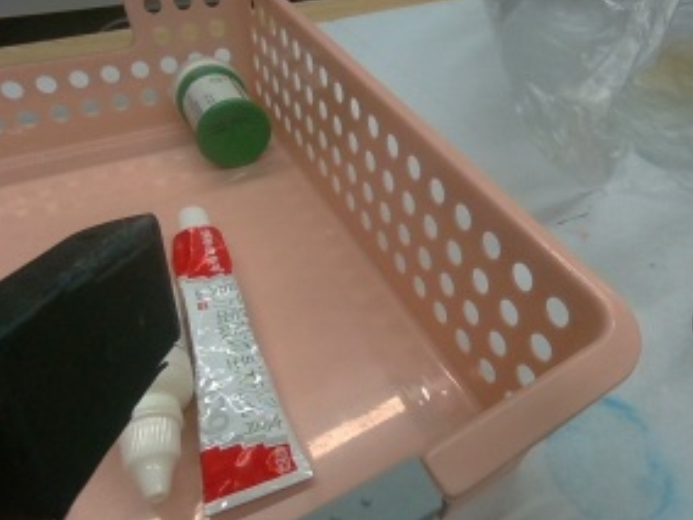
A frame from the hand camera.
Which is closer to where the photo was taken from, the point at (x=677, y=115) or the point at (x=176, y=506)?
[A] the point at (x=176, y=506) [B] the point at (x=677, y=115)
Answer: A
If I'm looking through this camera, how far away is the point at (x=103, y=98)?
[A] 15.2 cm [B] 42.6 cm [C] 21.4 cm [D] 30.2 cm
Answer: D
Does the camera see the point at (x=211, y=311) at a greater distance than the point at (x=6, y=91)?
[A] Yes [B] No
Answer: B
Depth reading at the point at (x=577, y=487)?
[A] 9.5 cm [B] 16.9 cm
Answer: B
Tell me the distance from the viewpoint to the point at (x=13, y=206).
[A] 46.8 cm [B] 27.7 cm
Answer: B
